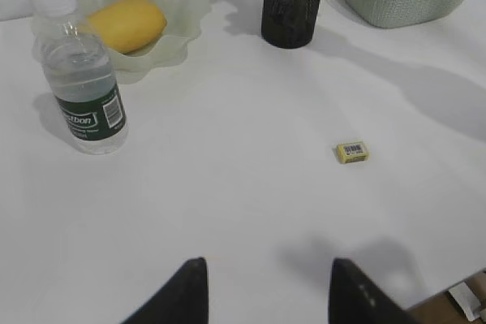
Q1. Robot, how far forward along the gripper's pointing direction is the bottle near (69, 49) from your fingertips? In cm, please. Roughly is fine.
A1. about 26 cm

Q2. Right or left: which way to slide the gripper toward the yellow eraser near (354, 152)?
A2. right

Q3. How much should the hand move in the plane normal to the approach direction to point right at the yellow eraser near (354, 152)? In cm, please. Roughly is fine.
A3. 10 cm right and 6 cm down

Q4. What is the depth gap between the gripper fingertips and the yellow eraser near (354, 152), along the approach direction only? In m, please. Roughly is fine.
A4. about 0.33 m

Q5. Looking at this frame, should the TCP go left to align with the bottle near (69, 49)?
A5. yes

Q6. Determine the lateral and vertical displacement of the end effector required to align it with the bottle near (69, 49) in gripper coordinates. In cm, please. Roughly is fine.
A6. 17 cm left and 5 cm up

